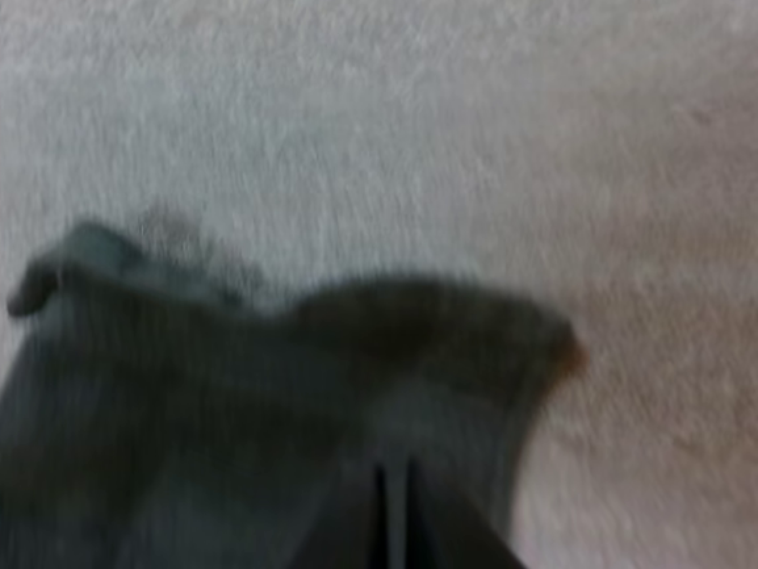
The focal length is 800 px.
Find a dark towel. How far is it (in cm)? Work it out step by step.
Position in the image: (172, 427)
Opposite edges: (1, 395), (511, 478)
Span in pixels = sqrt((511 - 1)**2 + (478 - 395)**2) = 517 px
Actual span ~ 20.8 cm
Depth = focal length * actual span / span in pixels = 800 * 20.8 / 517 = 32.2 cm
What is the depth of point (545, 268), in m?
0.31
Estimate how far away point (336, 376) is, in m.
0.31
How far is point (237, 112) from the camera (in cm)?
34.7
